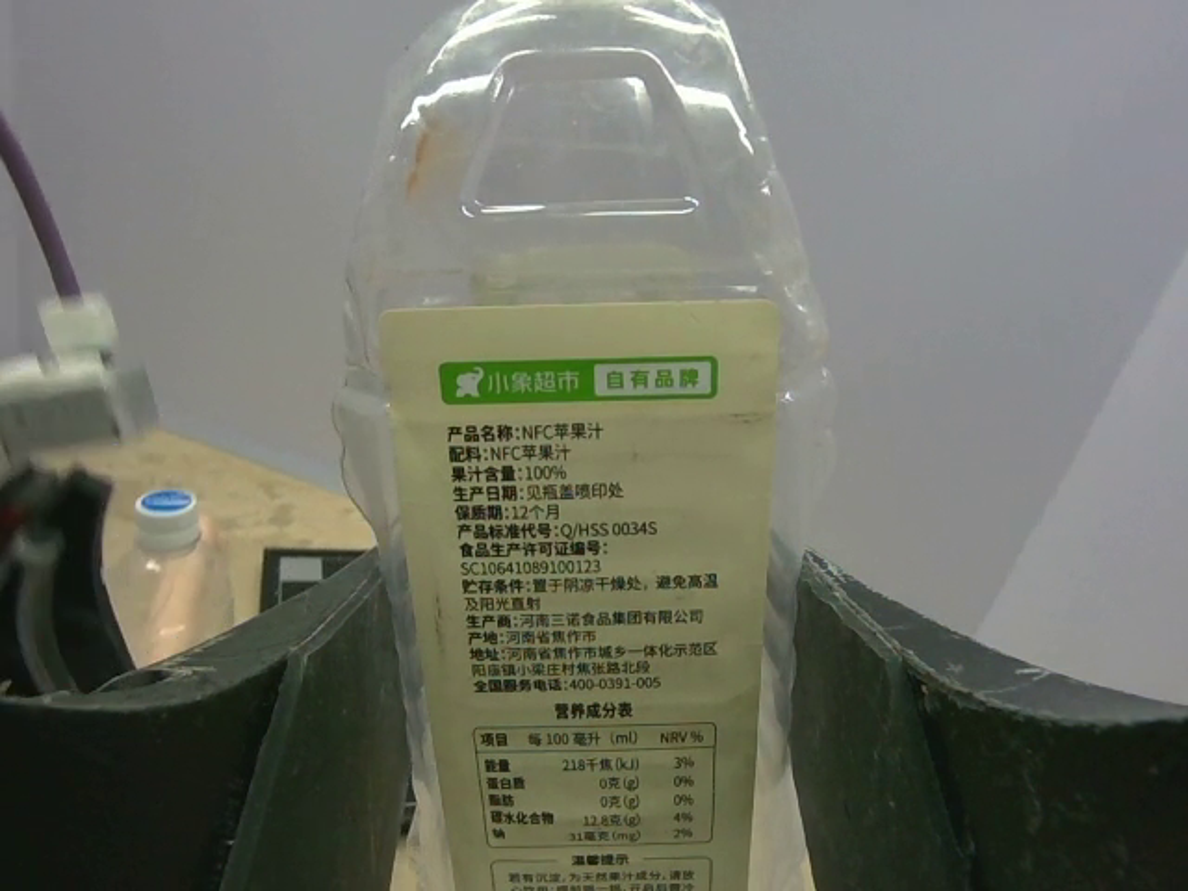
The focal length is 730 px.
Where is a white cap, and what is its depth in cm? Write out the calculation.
Location: (167, 511)
Opposite edges: (168, 490), (168, 550)
Apparent span = 550 - 490 = 60 px
Actual span ≈ 3.3 cm
Depth = focal length × actual span / apparent span = 730 × 3.3 / 60 = 40.1 cm
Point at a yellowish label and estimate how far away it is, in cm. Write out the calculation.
Location: (583, 446)
Opposite edges: (413, 595), (763, 595)
Apparent span = 763 - 413 = 350 px
Actual span ≈ 4.9 cm
Depth = focal length × actual span / apparent span = 730 × 4.9 / 350 = 10.2 cm
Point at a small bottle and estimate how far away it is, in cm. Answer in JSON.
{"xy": [171, 585], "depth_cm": 39.8}
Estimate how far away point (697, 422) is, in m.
0.095
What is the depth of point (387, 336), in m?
0.091
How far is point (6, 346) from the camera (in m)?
0.906
